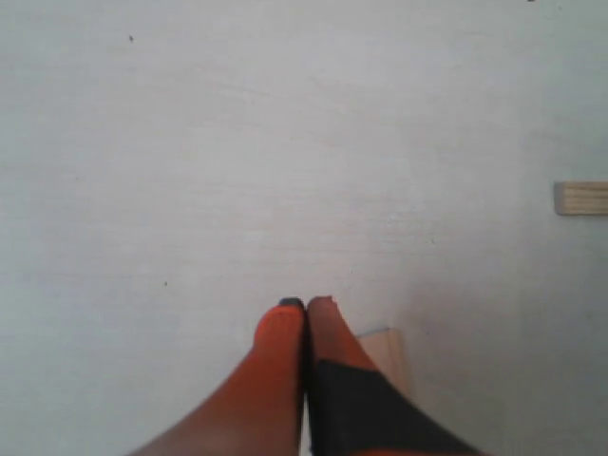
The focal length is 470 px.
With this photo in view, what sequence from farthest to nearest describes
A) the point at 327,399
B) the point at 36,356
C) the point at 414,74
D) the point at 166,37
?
the point at 414,74, the point at 166,37, the point at 36,356, the point at 327,399

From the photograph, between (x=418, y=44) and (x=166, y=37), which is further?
(x=418, y=44)

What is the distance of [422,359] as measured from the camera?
22.9cm

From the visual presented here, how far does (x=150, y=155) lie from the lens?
8.06 inches

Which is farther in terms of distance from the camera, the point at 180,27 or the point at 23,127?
the point at 180,27

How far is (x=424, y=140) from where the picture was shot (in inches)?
9.72

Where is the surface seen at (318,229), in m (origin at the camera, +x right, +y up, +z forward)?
(0.008, -0.011, 0.223)

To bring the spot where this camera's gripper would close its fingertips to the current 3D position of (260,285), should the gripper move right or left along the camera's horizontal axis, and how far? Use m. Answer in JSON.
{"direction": "left", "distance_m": 0.021}

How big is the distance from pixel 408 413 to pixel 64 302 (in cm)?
16.1

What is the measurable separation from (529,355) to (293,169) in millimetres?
158

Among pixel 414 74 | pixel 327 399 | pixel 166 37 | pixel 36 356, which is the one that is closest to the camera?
pixel 327 399

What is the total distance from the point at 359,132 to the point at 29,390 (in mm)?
180

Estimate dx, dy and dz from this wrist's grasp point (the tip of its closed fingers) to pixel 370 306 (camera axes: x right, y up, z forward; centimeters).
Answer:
(3.1, -1.6, 10.5)

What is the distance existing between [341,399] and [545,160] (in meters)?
0.242

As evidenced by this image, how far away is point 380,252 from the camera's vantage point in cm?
23.0

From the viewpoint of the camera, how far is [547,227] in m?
0.262

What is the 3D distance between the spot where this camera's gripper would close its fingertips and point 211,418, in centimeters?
5.5

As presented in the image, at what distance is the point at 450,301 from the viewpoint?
238 millimetres

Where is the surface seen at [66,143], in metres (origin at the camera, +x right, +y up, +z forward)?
(-0.098, 0.026, 0.196)

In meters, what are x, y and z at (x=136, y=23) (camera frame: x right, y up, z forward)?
(-0.074, 0.082, 0.211)

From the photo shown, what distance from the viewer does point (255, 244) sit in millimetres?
213

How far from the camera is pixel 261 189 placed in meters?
0.217

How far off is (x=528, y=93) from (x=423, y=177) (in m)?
0.088

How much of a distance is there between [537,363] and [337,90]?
176 mm

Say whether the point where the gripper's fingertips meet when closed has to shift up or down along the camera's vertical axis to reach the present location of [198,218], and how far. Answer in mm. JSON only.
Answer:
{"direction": "up", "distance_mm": 27}

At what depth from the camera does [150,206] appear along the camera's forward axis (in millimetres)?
202
